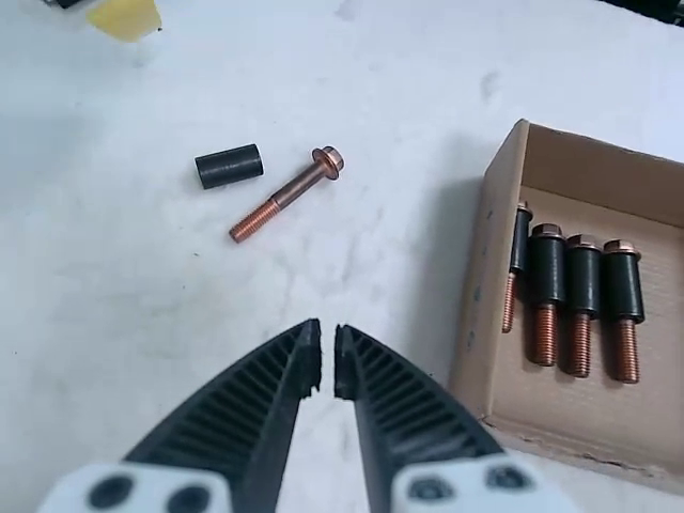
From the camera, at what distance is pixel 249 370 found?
11.1 centimetres

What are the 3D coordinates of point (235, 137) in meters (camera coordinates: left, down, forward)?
(0.068, -0.070, 0.282)

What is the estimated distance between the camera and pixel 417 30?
0.331 meters

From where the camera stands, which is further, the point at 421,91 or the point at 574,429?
the point at 421,91

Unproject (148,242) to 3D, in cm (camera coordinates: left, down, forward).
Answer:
(10.6, -0.8, 25.2)

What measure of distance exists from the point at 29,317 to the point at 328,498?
164 mm

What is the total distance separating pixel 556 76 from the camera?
1.069ft

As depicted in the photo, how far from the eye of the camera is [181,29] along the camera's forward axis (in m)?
0.313

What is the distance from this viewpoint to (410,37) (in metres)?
0.327

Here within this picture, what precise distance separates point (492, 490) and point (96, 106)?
29.6 centimetres

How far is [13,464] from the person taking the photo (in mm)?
205

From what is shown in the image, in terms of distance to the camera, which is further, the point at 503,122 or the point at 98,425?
the point at 503,122

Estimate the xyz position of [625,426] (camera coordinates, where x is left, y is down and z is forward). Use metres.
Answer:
(-0.134, 0.083, 0.237)

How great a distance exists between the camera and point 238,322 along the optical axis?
0.240 meters

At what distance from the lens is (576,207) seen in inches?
11.16

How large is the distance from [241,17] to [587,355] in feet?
0.961

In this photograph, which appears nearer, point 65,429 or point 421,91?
point 65,429

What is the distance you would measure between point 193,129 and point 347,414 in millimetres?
182

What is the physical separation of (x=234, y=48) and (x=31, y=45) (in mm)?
123

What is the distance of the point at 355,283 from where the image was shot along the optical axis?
0.832 feet

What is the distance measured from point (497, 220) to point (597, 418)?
10.9 centimetres
